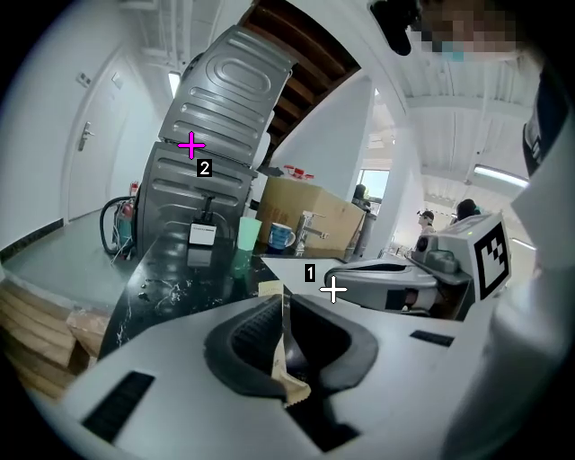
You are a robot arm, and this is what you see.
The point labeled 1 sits 0.12 metres from the camera.
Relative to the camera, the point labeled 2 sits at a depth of 0.46 metres.
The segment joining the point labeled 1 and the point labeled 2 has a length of 0.71 metres.
